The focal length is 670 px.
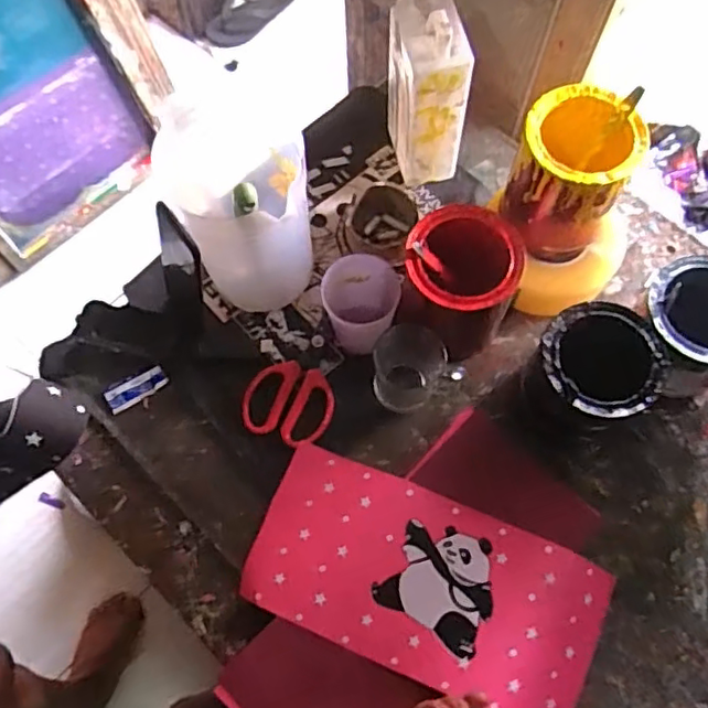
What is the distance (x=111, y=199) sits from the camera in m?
1.539

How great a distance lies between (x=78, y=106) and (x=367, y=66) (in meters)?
0.718

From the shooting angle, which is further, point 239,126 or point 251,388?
point 239,126

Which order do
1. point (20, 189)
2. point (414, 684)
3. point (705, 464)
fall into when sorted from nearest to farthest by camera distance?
point (414, 684), point (705, 464), point (20, 189)

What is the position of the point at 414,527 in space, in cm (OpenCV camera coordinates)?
(5.8, 16.7, 64.7)

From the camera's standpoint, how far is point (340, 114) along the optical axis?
853mm

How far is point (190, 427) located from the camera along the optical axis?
2.370 feet

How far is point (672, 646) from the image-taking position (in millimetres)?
639

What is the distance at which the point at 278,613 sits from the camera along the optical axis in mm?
626

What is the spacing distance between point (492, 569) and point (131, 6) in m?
1.388

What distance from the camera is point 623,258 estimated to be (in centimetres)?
76.0

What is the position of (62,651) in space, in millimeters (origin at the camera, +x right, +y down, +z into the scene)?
(-525, 535, 1213)

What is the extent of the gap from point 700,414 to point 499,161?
37.9 centimetres

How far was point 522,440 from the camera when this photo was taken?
2.324ft

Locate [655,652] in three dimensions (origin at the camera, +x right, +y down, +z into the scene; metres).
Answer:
(0.284, 0.281, 0.636)

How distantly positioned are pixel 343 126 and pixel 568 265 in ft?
1.079

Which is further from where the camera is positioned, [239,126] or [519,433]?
[239,126]

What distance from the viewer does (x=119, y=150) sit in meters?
1.521

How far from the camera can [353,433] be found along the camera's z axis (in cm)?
72.1

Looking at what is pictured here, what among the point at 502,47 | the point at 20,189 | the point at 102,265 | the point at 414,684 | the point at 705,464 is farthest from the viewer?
the point at 102,265

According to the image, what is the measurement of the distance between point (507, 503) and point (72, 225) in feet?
4.078

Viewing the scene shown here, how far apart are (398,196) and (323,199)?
0.097 meters

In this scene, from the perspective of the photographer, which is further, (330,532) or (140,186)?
(140,186)
